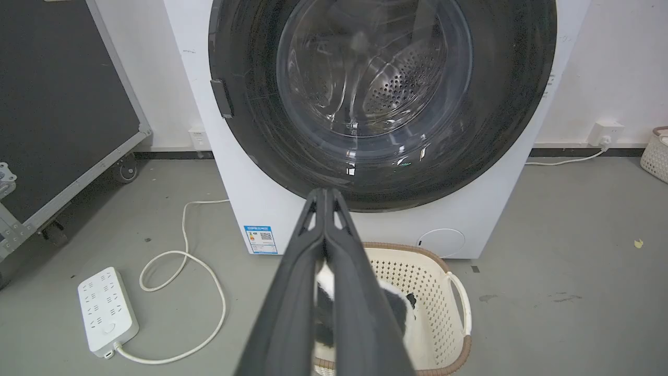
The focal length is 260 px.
closest to cam between the spot at <462, 230> and the spot at <95, 105>? -> The spot at <462, 230>.
depth of the spot at <83, 56>
(in cm) Roughly is fine. -> 80 cm.
Is it the spot at <595, 129> or the spot at <216, 325> that's closer to the camera? -> The spot at <216, 325>.
How far back from the lens is the spot at <69, 52> (cm)? Roughly is fine. -> 75 cm.
how far the spot at <69, 52> from the spot at <174, 331>
(in cm) Roughly is fine. -> 90 cm.
Camera-to-spot at <174, 331> range (cm)? Roughly is fine. -> 57 cm.
Q: distance between the spot at <95, 105> and the spot at <462, 230> (cm)? Roughly is fine. -> 123 cm.
